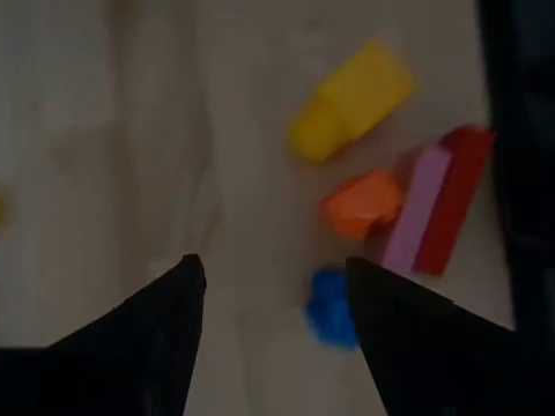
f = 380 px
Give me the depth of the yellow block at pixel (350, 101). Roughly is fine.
0.18 m.
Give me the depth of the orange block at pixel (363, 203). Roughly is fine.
0.19 m.
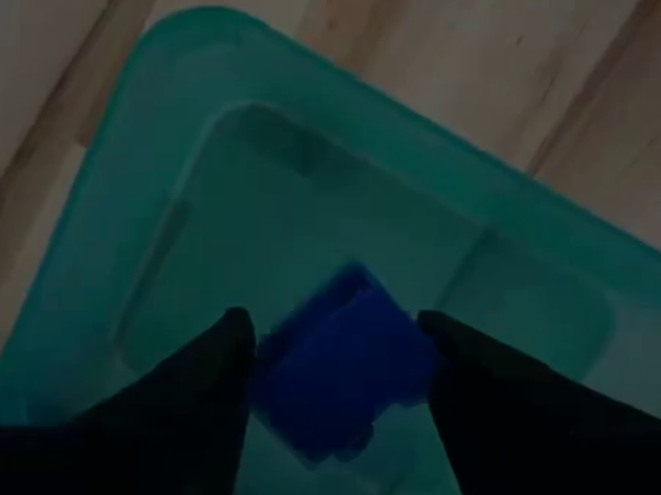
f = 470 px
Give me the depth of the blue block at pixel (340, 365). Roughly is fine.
0.09 m.
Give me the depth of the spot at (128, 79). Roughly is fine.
0.15 m.
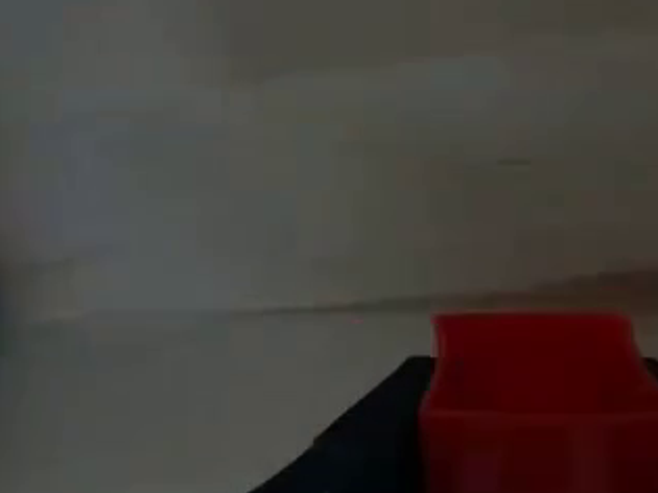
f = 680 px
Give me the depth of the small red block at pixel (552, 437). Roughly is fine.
0.07 m.
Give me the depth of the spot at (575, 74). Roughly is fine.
0.12 m.
